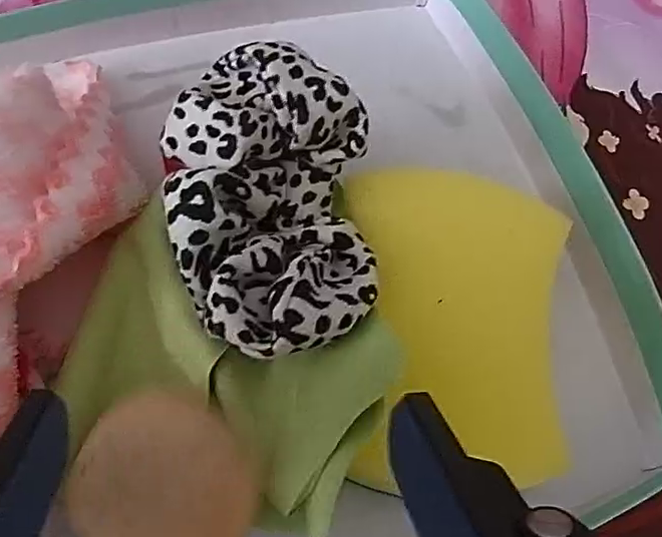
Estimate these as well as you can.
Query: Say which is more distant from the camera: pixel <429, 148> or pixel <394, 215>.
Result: Pixel <429, 148>
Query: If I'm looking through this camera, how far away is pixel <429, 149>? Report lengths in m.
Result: Approx. 0.240 meters
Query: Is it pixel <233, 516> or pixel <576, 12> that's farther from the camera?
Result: Pixel <576, 12>
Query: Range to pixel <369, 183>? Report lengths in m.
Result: Approx. 0.193 meters
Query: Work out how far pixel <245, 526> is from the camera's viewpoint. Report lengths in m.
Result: Approx. 0.153 meters
